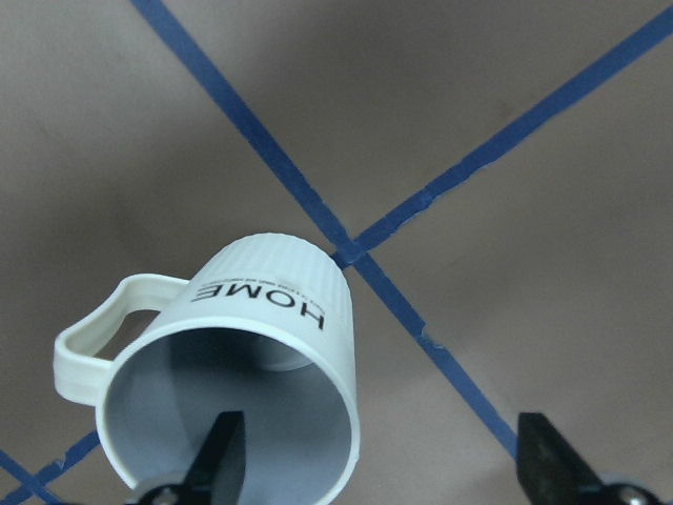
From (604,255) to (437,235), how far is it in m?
0.081

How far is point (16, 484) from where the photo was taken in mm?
289

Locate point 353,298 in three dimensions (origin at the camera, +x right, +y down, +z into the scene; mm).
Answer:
(7, 22, 245)

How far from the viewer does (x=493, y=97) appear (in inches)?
8.31

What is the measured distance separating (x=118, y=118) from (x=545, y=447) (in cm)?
20.9

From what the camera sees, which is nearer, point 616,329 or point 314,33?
point 314,33

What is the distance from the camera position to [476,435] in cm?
27.1

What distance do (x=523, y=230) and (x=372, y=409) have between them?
0.123m

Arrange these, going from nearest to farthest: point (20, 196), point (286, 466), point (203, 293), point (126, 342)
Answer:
point (203, 293), point (286, 466), point (20, 196), point (126, 342)

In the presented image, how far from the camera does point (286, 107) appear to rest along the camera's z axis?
0.703 feet

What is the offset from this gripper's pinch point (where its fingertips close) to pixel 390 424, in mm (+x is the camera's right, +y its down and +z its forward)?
(16, 37, 109)

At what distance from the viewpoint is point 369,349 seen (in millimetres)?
254

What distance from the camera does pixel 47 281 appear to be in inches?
9.62

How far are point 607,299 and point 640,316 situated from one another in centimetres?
2.1

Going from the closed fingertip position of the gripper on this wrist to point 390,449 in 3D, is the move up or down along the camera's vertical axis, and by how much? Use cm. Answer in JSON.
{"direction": "down", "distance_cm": 5.3}

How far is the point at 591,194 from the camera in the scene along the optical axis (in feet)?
0.737

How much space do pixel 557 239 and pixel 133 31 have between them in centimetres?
21.1

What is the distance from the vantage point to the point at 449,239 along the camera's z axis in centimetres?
23.3

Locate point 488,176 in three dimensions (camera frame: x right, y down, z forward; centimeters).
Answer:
(6.8, -3.6, 22.3)

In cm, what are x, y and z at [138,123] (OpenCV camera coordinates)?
(-9.0, -5.8, 21.8)

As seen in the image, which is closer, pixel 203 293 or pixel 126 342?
pixel 203 293

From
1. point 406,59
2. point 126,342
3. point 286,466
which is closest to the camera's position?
point 286,466

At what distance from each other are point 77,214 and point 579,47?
23.7 cm

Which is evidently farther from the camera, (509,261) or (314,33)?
(509,261)

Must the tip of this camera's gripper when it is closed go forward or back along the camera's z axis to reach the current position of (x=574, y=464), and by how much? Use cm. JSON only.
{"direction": "back", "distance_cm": 4.3}

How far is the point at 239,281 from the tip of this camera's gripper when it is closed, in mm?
68

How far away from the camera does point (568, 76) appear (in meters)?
0.208
